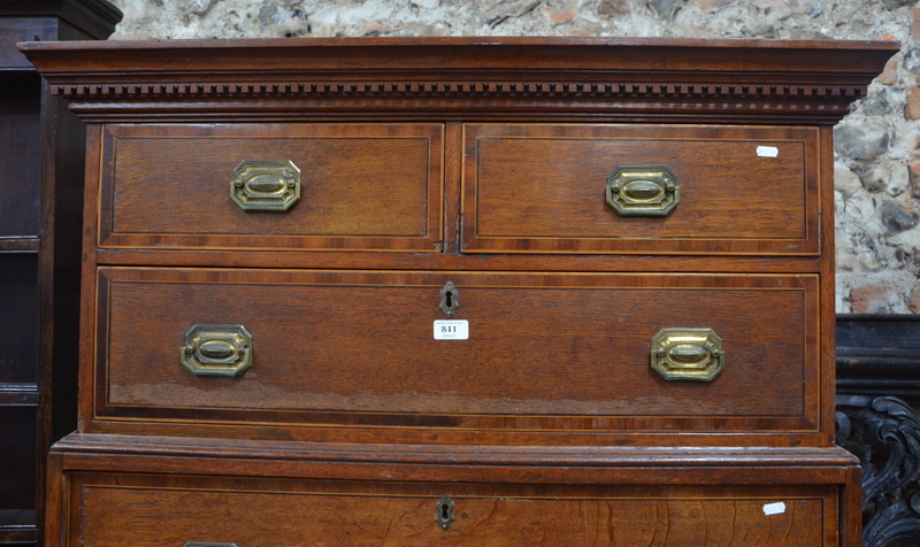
Looking through the camera, the point at column 284, row 294 is about 109 centimeters away.
The scene depth at the cornice molding seen at column 466, row 87 is 107 centimeters.
The long drawer seen at column 474, row 376 appears at a camera distance of 109 centimeters.
The distance from the long drawer seen at column 474, row 376 to the octagonal brass plate seen at column 688, row 354 is 27 centimeters.
From where the picture was taken, the point at column 590, row 155 is about 108 centimeters away.
Relative to the camera, the brass drawer handle seen at column 643, row 191 sits at a depth of 107 centimeters.
